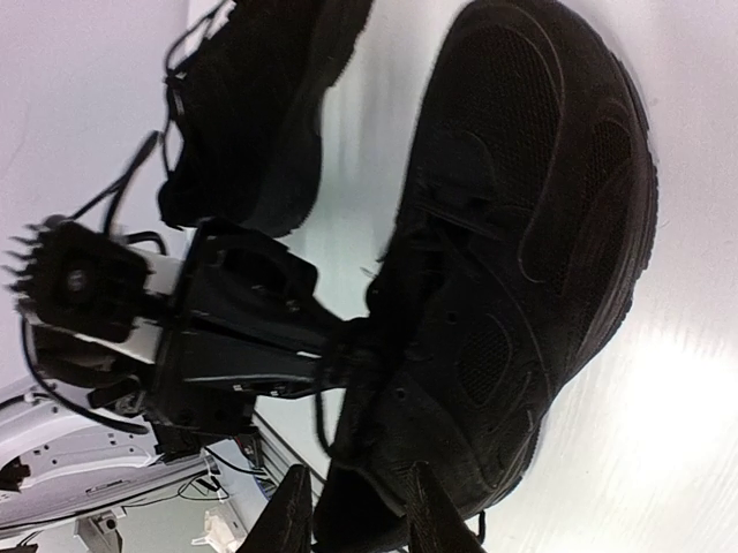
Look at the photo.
Range to the spot at (166, 485)?
Approximately 701 mm.
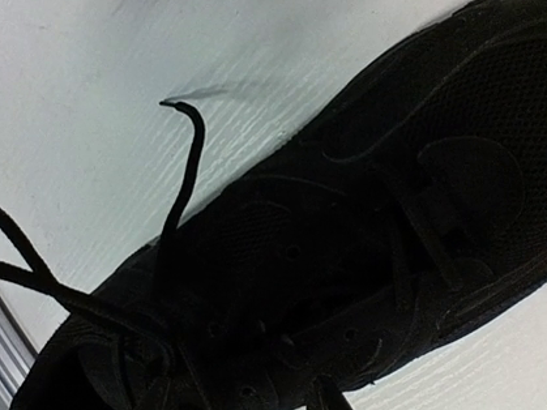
Range to the spot at (491, 327)?
Approximately 178 mm.
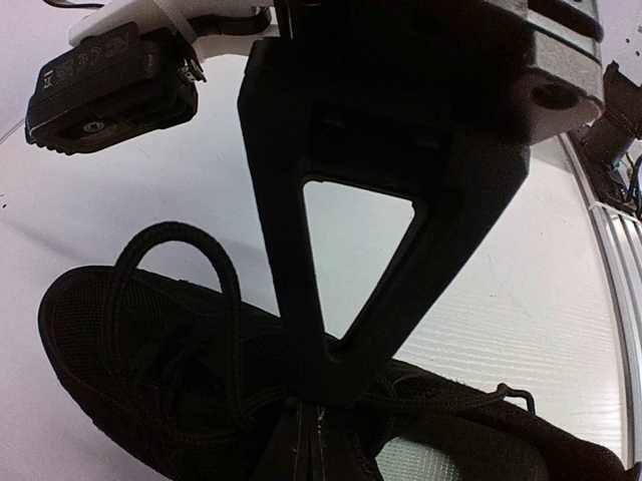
Range to the spot at (158, 388)?
Approximately 107 mm.
